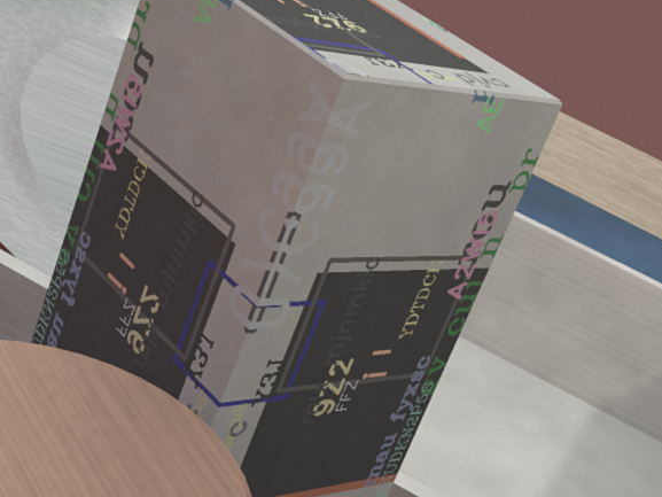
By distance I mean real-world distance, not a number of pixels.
* **distance the spot at column 613, row 487 to the spot at column 246, row 318:** 14.9 inches
* **range the spot at column 216, row 326 to the spot at column 449, row 41:** 3.5 inches
* **distance from the spot at column 400, row 348 to the spot at column 403, row 110:** 2.6 inches
* **range to the spot at column 249, row 270:** 10.7 inches
* **more remote of the spot at column 403, row 110 and the spot at column 449, row 41:** the spot at column 449, row 41
* **the spot at column 246, row 318 range from camera:** 10.7 inches
* **distant one of the spot at column 216, row 326, the spot at column 613, row 487:** the spot at column 613, row 487
* **the spot at column 400, row 348 depth:** 12.1 inches
